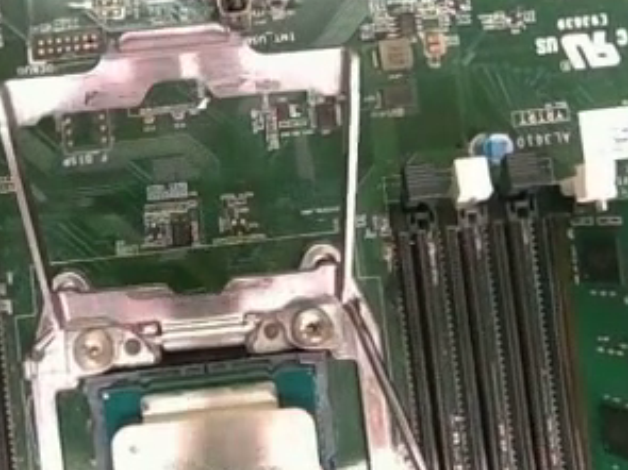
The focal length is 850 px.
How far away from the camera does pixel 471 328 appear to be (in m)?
0.189

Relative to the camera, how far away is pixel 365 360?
0.612ft

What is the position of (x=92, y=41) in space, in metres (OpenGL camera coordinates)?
(-0.049, 0.043, -0.180)

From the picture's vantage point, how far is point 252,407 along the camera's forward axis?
17.8 cm

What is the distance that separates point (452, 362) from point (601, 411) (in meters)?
0.030

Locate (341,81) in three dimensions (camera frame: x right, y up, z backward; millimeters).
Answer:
(6, 34, -188)

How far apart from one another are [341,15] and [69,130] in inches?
2.58

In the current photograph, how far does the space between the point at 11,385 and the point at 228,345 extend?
0.048 meters

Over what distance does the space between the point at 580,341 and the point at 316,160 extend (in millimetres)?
66

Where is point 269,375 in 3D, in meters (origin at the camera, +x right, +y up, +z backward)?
(-0.010, -0.029, -0.180)

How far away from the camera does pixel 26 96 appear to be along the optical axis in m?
0.177

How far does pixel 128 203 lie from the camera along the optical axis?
0.182 metres

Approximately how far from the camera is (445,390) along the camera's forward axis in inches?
7.43

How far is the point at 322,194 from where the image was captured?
187 mm

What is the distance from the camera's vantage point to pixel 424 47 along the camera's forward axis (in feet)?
0.626

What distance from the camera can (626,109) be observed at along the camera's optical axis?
0.645ft

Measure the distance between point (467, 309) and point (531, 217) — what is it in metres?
0.024
